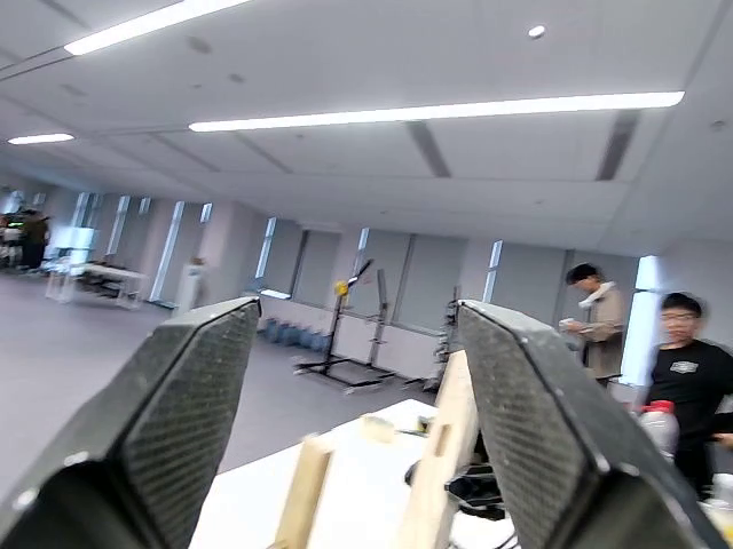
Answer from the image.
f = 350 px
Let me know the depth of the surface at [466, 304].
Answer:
approximately 3.6 inches
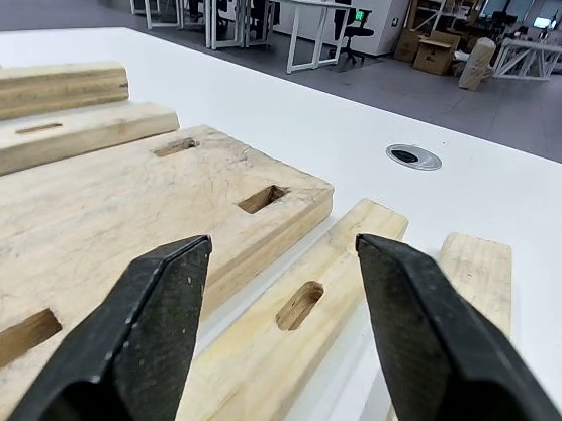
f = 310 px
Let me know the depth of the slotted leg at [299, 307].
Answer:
approximately 5.6 inches
